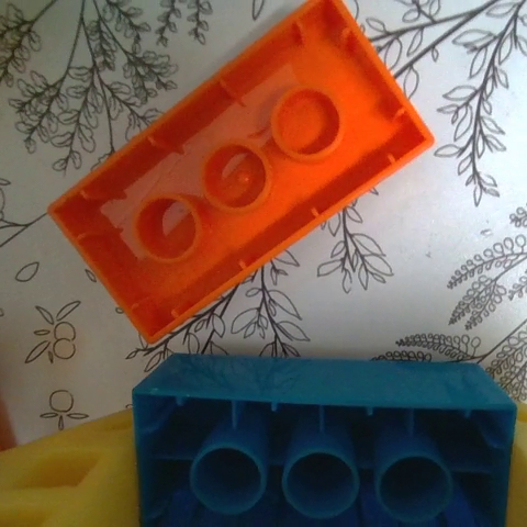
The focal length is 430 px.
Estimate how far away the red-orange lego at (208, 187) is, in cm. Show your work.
Real size ≈ 6.4 cm
Opposite edges: (93, 270), (382, 64)
Apparent size = √((382 − 93)² + (270 − 64)²) = 355 px
Distance = focal length × real size ÷ apparent size = 430 × 6.4 ÷ 355 = 7.8 cm
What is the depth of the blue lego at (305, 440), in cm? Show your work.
Real size ≈ 6.4 cm
Opposite edges: (136, 440), (512, 440)
Apparent size = 512 − 136 = 376 px
Distance = focal length × real size ÷ apparent size = 430 × 6.4 ÷ 376 = 7.3 cm
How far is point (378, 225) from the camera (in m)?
0.089
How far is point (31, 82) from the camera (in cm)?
8.8
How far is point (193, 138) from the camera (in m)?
0.086
